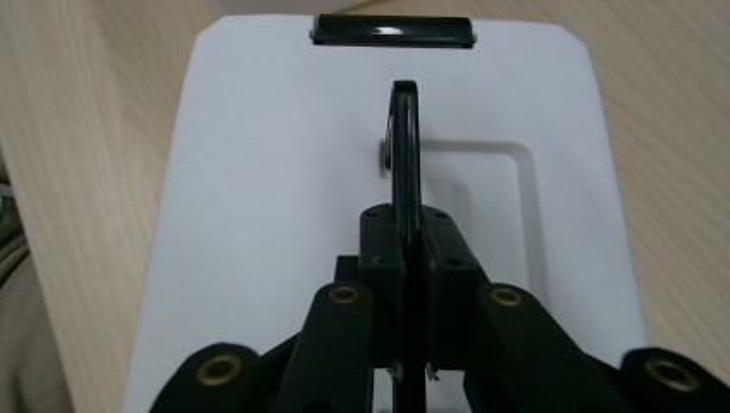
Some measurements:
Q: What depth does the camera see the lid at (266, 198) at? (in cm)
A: Roughly 12.6 centimetres from the viewpoint.
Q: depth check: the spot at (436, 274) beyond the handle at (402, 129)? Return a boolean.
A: False
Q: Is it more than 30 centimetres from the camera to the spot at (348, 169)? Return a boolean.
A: False
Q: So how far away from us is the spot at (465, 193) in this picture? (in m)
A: It's 0.135 metres away.
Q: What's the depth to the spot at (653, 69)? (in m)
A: 0.258 metres.
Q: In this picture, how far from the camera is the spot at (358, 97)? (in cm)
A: 14.5 centimetres.
